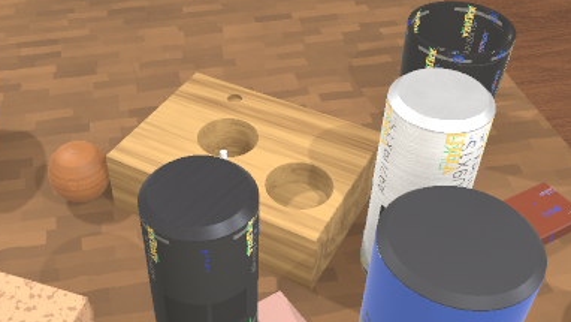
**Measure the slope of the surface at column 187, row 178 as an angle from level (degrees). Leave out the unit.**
0

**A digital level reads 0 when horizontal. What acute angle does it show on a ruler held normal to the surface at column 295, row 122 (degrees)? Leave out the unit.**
90

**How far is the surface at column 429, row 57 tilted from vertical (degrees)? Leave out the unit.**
0

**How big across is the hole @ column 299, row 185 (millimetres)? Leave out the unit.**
43

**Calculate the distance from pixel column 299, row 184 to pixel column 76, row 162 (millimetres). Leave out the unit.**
148

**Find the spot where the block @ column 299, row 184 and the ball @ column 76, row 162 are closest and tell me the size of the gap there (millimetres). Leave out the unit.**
5

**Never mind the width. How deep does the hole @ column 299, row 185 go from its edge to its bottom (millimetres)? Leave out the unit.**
19

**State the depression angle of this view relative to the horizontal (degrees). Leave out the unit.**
41

